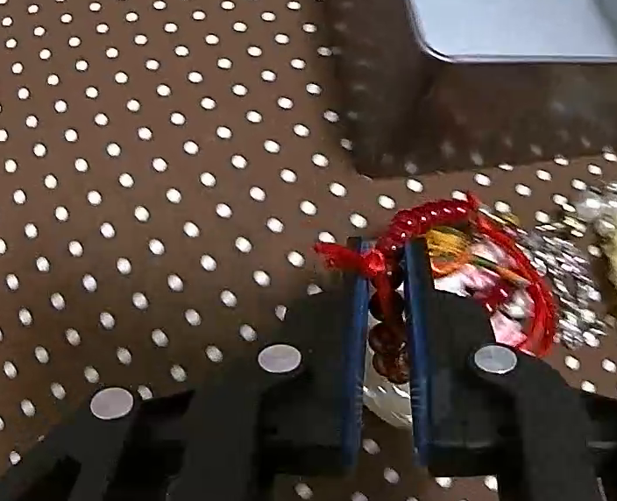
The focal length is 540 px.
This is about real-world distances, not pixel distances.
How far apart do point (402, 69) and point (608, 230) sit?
0.107m

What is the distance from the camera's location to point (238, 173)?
6.73 inches

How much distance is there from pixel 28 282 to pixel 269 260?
0.076 metres

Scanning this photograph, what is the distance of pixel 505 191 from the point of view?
182 mm

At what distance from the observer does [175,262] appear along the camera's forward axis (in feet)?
0.527

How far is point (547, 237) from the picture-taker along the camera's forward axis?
179mm

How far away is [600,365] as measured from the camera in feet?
0.557

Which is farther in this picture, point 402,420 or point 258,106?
point 258,106

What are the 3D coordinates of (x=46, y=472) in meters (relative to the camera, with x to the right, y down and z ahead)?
(-0.033, 0.029, 0.057)

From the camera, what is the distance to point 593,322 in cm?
17.3

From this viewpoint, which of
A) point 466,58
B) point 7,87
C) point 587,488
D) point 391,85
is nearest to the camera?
point 587,488

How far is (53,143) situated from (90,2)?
6.0 cm

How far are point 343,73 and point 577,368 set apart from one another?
134mm

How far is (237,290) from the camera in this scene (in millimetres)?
161

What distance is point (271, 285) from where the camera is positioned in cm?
16.3

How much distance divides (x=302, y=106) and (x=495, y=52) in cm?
8.4

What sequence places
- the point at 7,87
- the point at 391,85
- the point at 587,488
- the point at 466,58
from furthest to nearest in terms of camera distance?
the point at 7,87, the point at 391,85, the point at 466,58, the point at 587,488

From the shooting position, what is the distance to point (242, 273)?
163mm

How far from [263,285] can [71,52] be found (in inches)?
4.24

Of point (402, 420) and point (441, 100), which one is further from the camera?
point (402, 420)

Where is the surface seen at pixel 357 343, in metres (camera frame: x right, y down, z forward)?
(0.007, 0.015, 0.083)

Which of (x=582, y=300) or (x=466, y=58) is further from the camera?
(x=582, y=300)

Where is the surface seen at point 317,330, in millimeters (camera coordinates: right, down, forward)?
(1, 13, 87)
